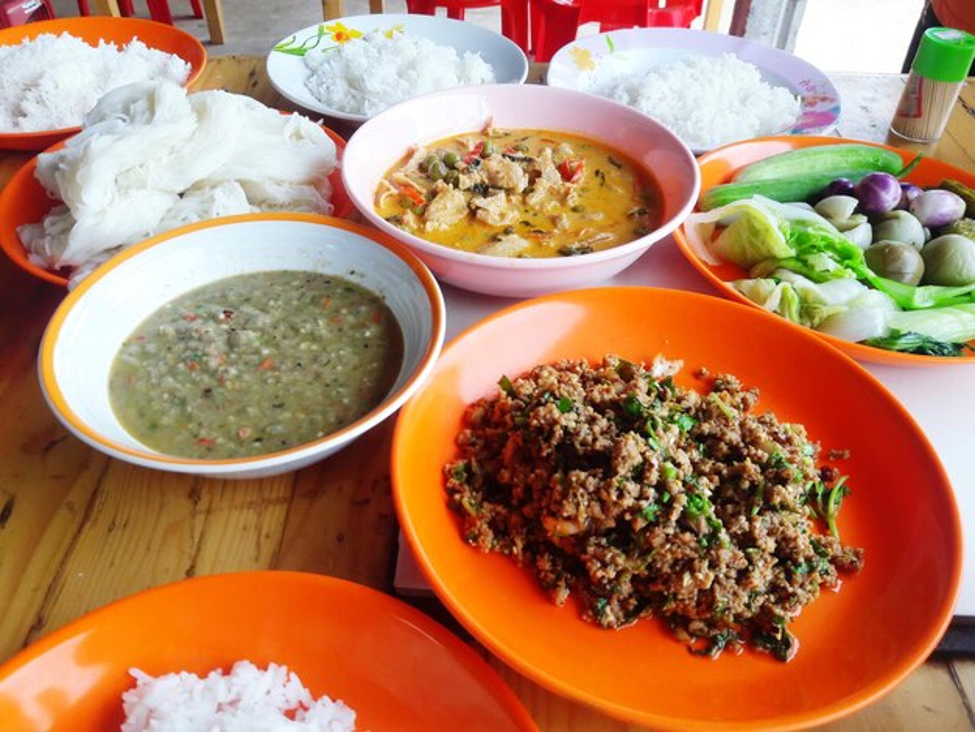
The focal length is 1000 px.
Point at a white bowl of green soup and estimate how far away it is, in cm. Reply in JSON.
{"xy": [242, 344], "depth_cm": 44.9}
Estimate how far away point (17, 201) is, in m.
0.53
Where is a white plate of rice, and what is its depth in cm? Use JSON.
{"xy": [700, 84], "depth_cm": 65.5}
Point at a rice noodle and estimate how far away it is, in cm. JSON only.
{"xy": [172, 170], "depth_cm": 50.9}
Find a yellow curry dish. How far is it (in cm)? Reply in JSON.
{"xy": [519, 193], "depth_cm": 55.6}
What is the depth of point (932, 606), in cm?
36.2
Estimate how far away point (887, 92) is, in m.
0.73
